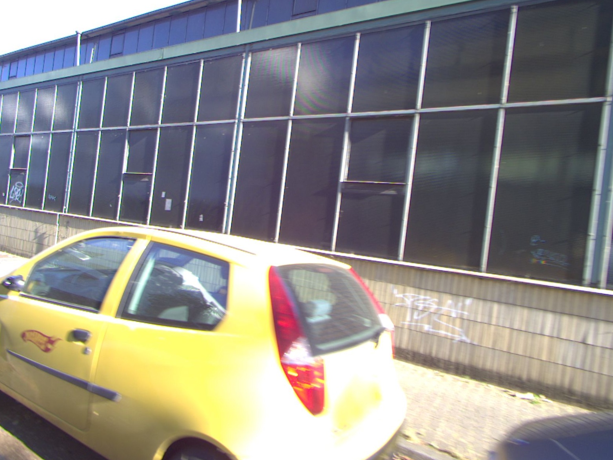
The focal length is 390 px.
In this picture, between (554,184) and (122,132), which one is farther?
(122,132)

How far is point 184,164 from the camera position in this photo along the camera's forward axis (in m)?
7.12

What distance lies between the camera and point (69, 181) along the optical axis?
8886mm

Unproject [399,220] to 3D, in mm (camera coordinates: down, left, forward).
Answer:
(-122, -1223, 5170)

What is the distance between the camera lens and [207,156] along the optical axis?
22.7ft

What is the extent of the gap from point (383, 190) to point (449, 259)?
47.7 inches

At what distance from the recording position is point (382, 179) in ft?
17.5

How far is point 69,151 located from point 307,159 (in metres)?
6.46

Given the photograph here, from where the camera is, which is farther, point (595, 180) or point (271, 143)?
point (271, 143)

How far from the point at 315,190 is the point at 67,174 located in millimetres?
6616

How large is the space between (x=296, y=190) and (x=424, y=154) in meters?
1.92

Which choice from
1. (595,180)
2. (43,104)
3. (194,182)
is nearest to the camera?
(595,180)

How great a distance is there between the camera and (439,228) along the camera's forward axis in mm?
4970

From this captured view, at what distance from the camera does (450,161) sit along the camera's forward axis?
497cm

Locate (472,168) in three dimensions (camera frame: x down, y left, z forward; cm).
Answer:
(-71, -200, 482)

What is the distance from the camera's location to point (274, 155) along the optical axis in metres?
6.18

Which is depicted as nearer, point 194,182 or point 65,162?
point 194,182

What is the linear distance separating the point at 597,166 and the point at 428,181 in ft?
5.57

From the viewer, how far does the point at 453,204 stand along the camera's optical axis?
490 centimetres

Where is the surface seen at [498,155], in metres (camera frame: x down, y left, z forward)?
(-0.84, -2.24, 4.70)

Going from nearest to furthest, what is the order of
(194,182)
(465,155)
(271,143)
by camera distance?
(465,155) < (271,143) < (194,182)

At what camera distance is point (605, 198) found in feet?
13.8

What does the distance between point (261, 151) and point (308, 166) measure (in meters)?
0.91
